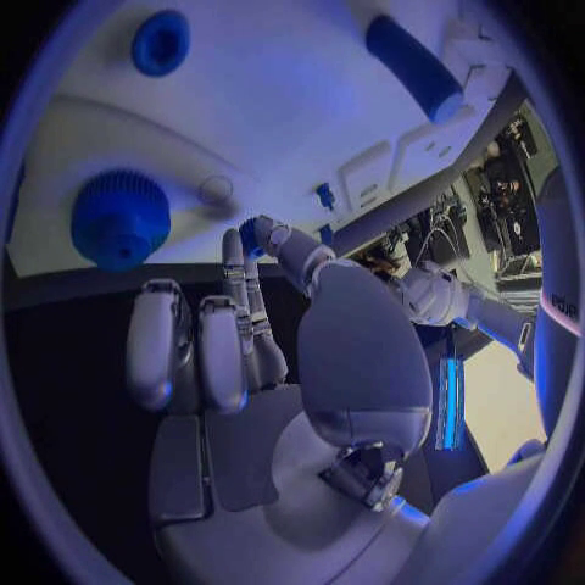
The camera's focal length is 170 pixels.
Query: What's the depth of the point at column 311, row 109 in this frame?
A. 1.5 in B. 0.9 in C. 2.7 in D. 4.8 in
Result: C.
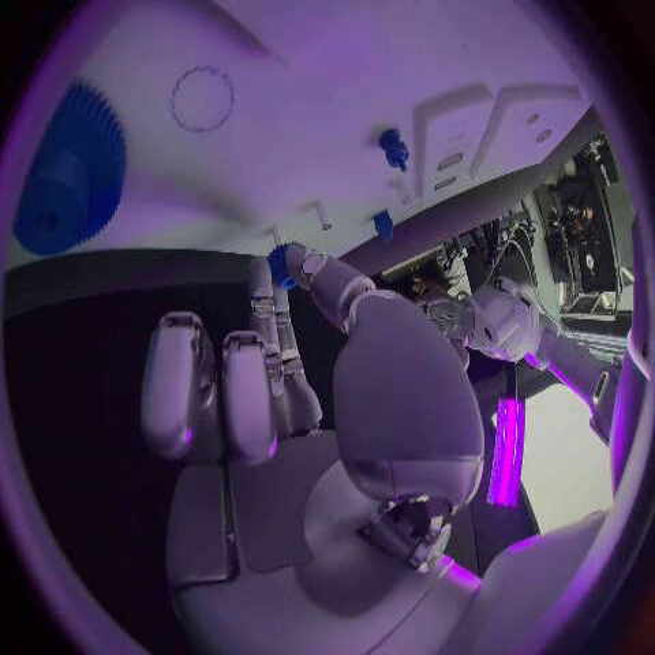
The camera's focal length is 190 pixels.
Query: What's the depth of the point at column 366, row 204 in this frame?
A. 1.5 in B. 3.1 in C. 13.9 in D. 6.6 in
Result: D.
